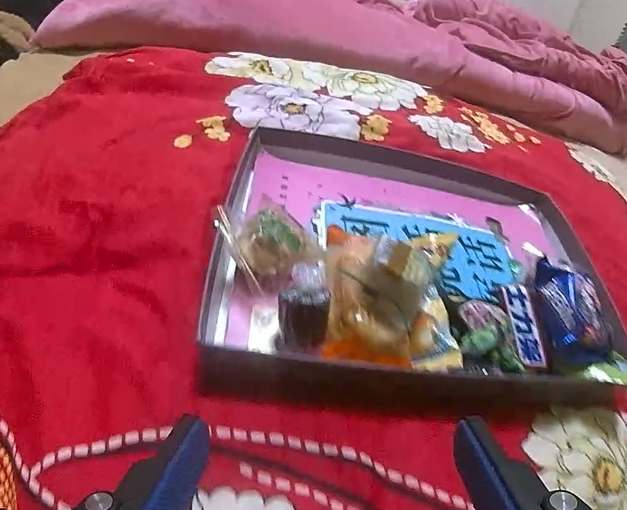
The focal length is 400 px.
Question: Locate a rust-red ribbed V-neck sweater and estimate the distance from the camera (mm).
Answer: There isn't a rust-red ribbed V-neck sweater in this view.

Question: Can you measure the spot at pixel (124, 130) to the spot at pixel (545, 440)? Use a full sentence.
Answer: The distance from the spot at pixel (124, 130) to the spot at pixel (545, 440) is 435 millimetres.

Question: Can you see the orange packet?
Answer: Yes

Question: ok so the red blanket @ (54, 236) and the spot at pixel (545, 15), which one is further away from the camera in this shot
Use a full sentence.
Answer: As for the red blanket @ (54, 236) and the spot at pixel (545, 15), the farther away is the spot at pixel (545, 15).

Question: Where in the image do you see the shallow dark tray, and how far from the camera (in mm)?
Answer: (376, 384), 190 millimetres

Question: Which is the more distant of the spot at pixel (213, 502) and the spot at pixel (225, 395)? Use a full sentence.
Answer: Of the spot at pixel (213, 502) and the spot at pixel (225, 395), the more distant from the viewpoint is the spot at pixel (225, 395).

